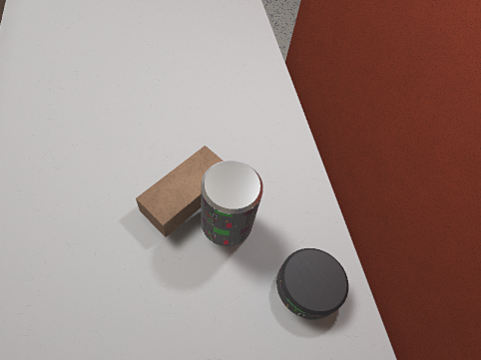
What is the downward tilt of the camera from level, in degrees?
58°
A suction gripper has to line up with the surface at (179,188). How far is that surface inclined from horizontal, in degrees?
0°
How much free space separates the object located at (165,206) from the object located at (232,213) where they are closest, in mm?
7 millimeters
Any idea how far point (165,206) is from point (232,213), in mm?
114 millimeters
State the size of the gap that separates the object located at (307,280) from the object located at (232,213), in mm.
60 millimeters
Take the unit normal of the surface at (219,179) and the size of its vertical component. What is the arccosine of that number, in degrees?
0°
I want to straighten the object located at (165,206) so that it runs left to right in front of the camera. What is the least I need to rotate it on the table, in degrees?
47°
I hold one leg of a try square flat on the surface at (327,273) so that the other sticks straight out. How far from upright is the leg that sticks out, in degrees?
0°
